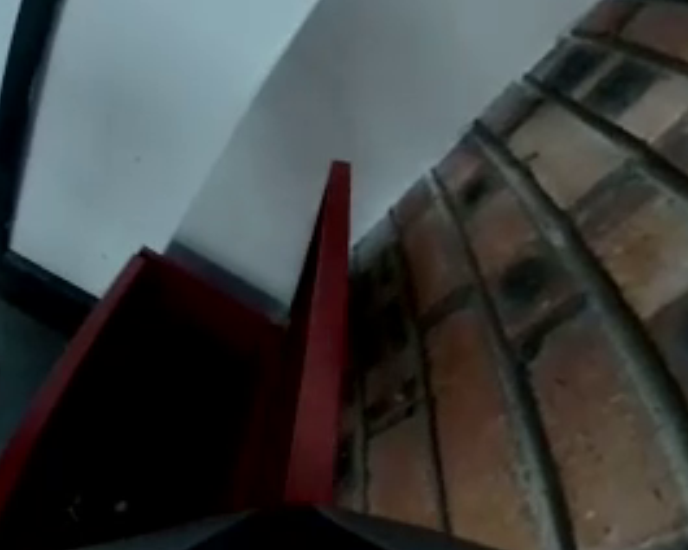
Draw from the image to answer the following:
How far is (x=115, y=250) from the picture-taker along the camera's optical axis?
2.215ft

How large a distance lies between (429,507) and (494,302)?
0.126 m

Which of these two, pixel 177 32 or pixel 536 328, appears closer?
pixel 536 328

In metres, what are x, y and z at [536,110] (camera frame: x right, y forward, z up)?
(0.154, 0.296, 0.132)

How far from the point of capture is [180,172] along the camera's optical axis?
0.583 m

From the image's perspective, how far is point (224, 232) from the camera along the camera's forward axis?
438 millimetres

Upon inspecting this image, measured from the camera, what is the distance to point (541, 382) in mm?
184

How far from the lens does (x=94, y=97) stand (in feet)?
1.621

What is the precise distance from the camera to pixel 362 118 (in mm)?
362

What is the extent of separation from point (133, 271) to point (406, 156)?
11.30 inches

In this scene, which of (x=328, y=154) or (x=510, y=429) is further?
(x=328, y=154)

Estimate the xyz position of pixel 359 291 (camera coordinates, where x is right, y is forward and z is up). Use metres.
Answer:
(0.016, 0.387, -0.016)

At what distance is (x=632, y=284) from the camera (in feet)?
0.555

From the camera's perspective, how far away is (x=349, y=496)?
24.3 centimetres

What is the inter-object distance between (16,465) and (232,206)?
1.049 feet

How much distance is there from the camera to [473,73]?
1.104 feet

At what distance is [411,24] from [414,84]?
5.2 centimetres

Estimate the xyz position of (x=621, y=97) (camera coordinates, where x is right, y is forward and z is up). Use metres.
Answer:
(0.182, 0.225, 0.117)

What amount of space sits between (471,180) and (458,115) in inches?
3.15

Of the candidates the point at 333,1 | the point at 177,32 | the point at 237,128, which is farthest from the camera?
the point at 177,32

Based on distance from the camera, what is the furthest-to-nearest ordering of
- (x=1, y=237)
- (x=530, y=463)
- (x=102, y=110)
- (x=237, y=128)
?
(x=1, y=237) > (x=102, y=110) > (x=237, y=128) > (x=530, y=463)

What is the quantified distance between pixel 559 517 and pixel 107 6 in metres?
0.672

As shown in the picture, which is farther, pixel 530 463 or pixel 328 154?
pixel 328 154
